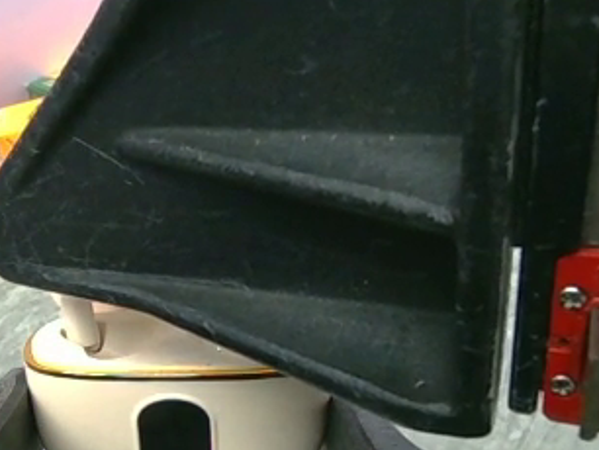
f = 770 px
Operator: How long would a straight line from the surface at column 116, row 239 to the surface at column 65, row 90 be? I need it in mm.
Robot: 21 mm
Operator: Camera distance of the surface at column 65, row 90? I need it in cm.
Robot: 9 cm
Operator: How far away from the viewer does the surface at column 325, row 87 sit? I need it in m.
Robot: 0.08 m
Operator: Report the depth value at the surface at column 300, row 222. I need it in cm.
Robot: 9 cm
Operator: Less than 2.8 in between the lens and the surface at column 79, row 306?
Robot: nope
